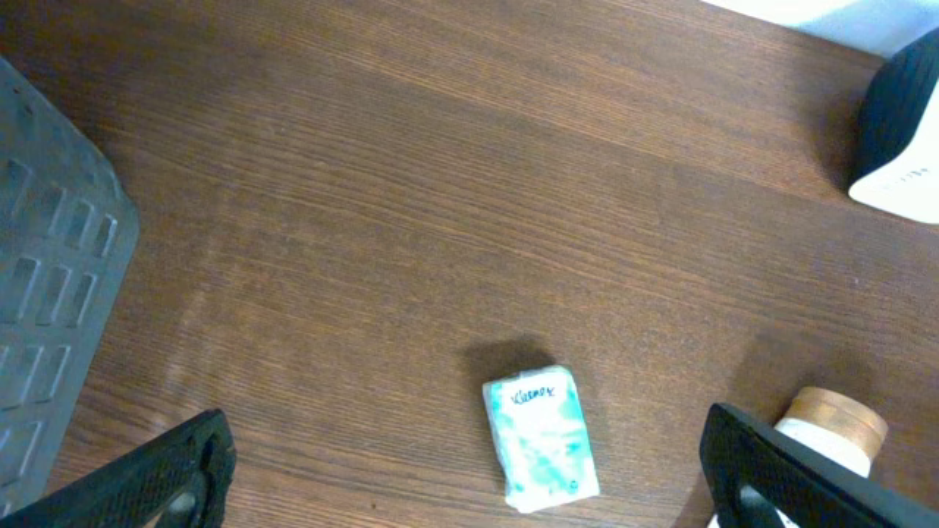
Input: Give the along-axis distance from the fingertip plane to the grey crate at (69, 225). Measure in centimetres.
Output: 13.2 cm.
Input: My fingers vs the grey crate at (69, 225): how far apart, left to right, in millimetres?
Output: Left 185 mm.
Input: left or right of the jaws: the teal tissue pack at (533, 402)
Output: Right.
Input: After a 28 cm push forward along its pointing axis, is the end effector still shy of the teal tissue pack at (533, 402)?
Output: No.
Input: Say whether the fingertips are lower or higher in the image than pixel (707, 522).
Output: Higher.
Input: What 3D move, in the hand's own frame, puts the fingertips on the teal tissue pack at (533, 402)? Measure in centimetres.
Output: Right 3.6 cm; down 12.4 cm; forward 14.6 cm.
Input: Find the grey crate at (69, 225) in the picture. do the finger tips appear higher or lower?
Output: Lower.
